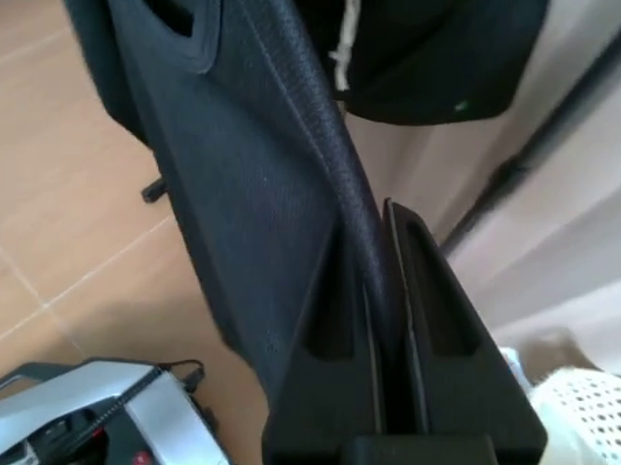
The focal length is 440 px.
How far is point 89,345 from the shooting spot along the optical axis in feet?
3.75

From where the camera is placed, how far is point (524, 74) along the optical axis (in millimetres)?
621

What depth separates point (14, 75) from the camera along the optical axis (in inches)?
55.60

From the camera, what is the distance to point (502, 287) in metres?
1.02

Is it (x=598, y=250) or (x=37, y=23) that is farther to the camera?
(x=37, y=23)

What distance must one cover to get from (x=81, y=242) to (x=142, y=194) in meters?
0.21

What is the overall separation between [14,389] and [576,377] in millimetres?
1202

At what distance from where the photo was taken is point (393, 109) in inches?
27.06

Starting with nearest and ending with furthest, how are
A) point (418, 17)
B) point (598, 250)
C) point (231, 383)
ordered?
point (418, 17) → point (598, 250) → point (231, 383)

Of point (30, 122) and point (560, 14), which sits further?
point (30, 122)

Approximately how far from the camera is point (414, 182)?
3.339 feet

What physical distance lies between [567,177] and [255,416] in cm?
89.6

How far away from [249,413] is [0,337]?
642 mm

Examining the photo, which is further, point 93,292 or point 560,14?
point 93,292

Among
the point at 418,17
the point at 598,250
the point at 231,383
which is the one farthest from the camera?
the point at 231,383

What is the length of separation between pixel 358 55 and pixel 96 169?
1020 millimetres

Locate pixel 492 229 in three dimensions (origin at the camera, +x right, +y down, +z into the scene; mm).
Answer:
(391, -5, 924)

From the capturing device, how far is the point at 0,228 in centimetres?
123.0

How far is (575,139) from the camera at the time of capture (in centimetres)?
62.3

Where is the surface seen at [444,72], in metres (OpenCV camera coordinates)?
(0.187, -0.222, 0.605)

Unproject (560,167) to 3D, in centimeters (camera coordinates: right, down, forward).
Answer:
(40.2, -10.6, 68.2)

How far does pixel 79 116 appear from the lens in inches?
54.56

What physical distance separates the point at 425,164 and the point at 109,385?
0.79 metres
